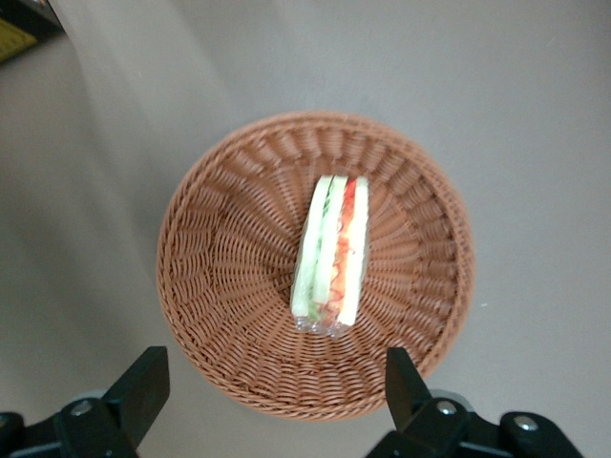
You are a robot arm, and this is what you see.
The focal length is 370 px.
In the photo, does the sandwich sit to the right or to the left of the fingertips? -> right
To line up with the basket located at 211,258, should the gripper head left or head right? -> left
As seen in this image, should the gripper go down or up to get clear of the sandwich? -> down
